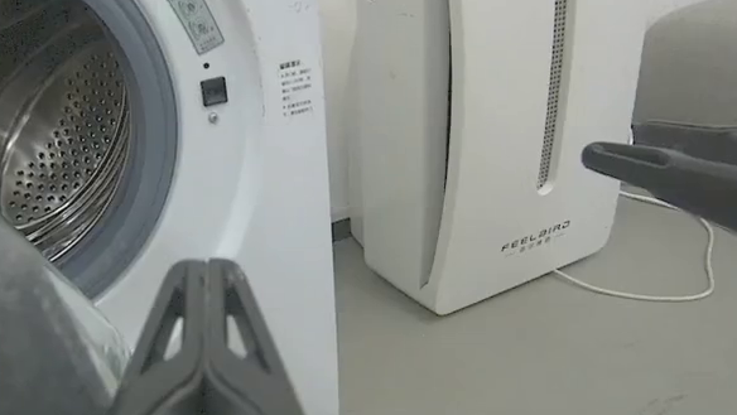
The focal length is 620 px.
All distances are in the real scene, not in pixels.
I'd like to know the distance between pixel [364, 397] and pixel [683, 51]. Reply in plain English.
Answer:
Going straight from pixel [364, 397] to pixel [683, 51] covers 98.7 centimeters.
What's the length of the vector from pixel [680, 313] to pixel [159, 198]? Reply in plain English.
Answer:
The straight-line distance between pixel [680, 313] and pixel [159, 198] is 86.8 centimeters.
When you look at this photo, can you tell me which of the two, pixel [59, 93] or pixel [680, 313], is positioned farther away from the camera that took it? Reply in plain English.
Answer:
From the camera's viewpoint, the farther of pixel [59, 93] and pixel [680, 313] is pixel [680, 313].
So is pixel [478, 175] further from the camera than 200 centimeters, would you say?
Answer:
No.
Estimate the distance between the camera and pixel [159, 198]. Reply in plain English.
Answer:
The depth of pixel [159, 198] is 51.0 centimeters.
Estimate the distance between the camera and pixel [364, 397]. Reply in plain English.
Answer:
Pixel [364, 397] appears at a camera distance of 87.0 centimeters.
